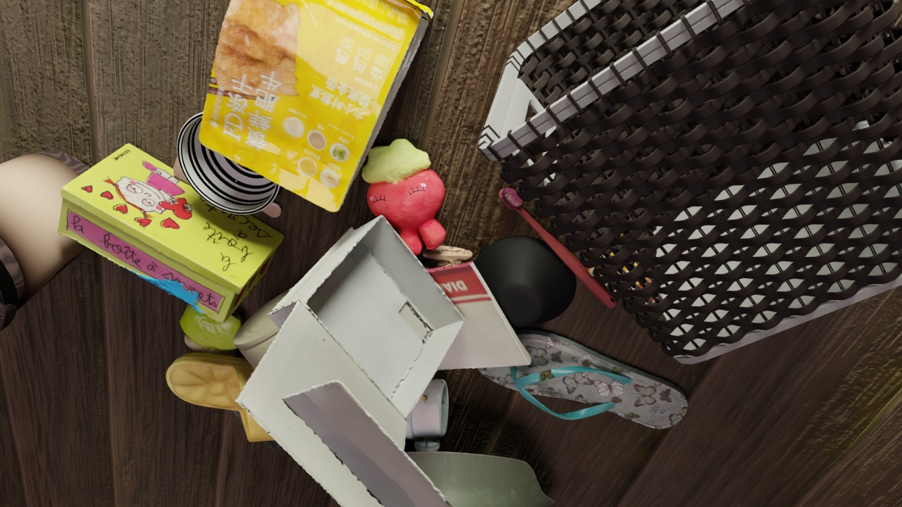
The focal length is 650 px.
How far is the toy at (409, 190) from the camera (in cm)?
71.6
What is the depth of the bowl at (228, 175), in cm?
72.0
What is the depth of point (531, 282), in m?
0.717
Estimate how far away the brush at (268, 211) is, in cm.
78.0
